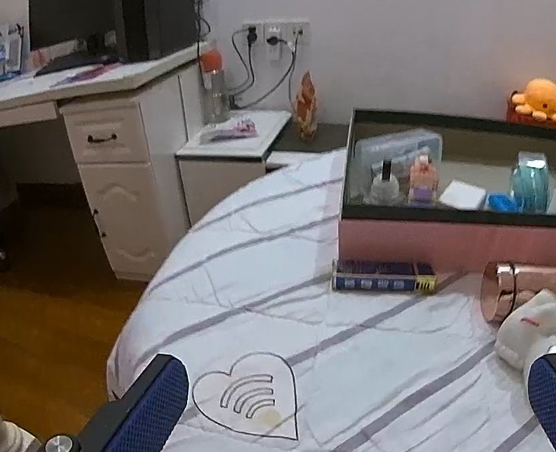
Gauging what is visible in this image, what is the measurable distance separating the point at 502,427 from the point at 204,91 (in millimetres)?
1423

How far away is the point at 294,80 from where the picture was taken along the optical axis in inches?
57.10

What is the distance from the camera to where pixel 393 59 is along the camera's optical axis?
1.327 meters

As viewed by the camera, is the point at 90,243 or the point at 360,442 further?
the point at 90,243

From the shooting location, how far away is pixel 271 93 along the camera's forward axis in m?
1.495

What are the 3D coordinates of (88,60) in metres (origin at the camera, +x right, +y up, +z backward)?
(-0.721, 0.599, -1.322)

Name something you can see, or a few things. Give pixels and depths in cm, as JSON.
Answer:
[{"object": "blue-and-yellow flat box", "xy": [383, 277], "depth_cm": 30.0}, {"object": "rose-gold cylinder", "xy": [522, 287], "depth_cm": 24.2}, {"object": "pink box", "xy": [488, 243], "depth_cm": 29.3}, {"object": "white toy", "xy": [532, 330], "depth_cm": 20.7}]

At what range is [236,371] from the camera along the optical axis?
249mm

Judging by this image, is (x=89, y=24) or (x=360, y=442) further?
(x=89, y=24)

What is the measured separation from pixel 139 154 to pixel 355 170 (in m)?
0.916

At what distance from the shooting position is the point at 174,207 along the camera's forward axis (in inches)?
52.25

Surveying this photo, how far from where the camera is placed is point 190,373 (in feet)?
0.821

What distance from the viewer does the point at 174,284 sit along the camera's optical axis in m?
0.325

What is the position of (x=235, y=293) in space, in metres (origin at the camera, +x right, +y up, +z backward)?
(-0.033, -0.051, -0.310)

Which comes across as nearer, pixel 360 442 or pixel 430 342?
pixel 360 442

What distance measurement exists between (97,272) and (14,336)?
43.3cm

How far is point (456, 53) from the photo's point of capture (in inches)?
49.23

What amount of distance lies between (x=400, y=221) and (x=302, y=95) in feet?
3.462
